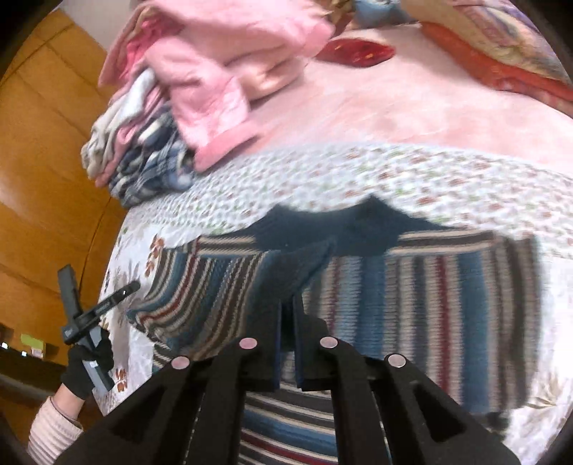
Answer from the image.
Find the depth of the surface at 227,128. Answer: about 37.8 cm
How long would a straight line from the surface at 282,141 to the surface at 273,104 be? Answer: about 17.6 cm
How far does the surface at 242,198 lie from the point of view of this shot? Answer: about 34.9 cm
From the camera, how far is the surface at 275,216? Answer: about 28.9 cm
